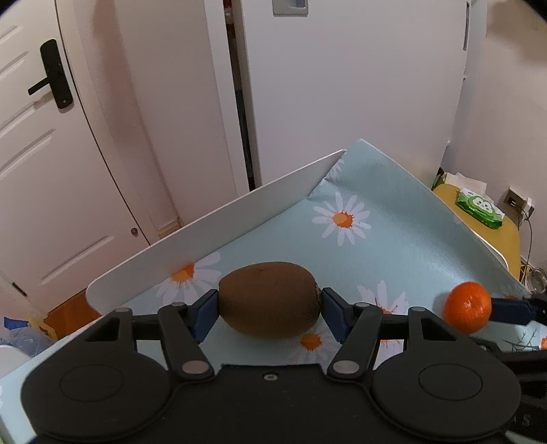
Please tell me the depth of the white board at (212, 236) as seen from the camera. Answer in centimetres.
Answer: 20cm.
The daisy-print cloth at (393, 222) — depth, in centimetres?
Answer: 21cm.
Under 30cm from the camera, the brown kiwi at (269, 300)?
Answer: Yes.
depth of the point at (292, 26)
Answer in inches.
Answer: 8in.
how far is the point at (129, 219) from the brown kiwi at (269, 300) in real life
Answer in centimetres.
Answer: 111cm.
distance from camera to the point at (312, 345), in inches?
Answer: 6in.
